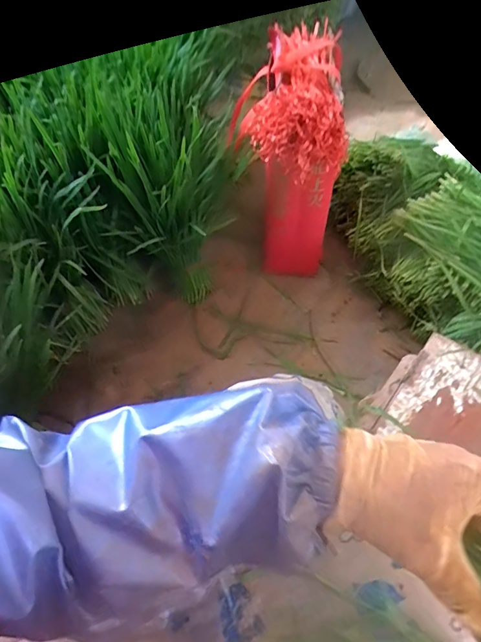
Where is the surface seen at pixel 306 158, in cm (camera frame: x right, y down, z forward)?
(10.2, -25.4, 66.6)

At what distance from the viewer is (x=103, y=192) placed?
0.724 m

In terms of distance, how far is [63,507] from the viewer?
22.9cm

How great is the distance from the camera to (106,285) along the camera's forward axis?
0.878 metres

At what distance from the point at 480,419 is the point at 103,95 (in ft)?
2.403

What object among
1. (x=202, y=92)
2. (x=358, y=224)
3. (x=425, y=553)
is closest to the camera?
(x=425, y=553)

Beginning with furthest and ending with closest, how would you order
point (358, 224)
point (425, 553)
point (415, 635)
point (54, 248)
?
point (358, 224), point (54, 248), point (415, 635), point (425, 553)

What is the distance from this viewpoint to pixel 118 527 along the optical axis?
22.7 centimetres

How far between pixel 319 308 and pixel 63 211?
0.581 metres

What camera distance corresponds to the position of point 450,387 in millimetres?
616

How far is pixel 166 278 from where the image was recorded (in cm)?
94.6

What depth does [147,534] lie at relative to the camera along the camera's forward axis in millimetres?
233

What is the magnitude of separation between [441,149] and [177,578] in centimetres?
132.9

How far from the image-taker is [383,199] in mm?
951

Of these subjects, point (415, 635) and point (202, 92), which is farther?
point (202, 92)

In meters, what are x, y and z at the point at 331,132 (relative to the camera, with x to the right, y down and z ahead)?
(0.141, -0.289, 0.656)

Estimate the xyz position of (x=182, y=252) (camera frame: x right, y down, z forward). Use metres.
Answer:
(-0.116, -0.137, 0.858)

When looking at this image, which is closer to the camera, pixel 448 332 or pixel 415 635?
pixel 415 635

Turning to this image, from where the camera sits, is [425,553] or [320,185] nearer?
[425,553]

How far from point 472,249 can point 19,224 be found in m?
0.760

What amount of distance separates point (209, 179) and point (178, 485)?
24.81 inches

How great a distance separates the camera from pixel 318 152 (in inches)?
26.25

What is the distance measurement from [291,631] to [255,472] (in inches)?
10.68
